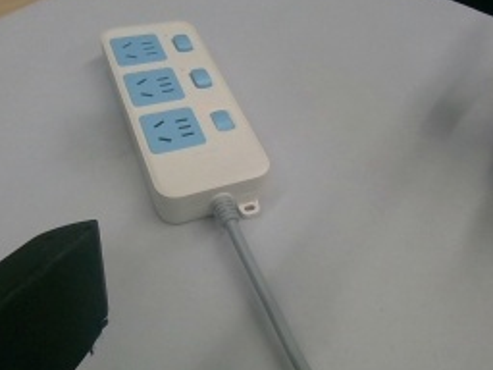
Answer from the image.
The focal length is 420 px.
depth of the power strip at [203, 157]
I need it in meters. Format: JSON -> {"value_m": 0.249}
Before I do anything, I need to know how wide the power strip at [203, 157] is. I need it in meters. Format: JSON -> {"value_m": 0.071}
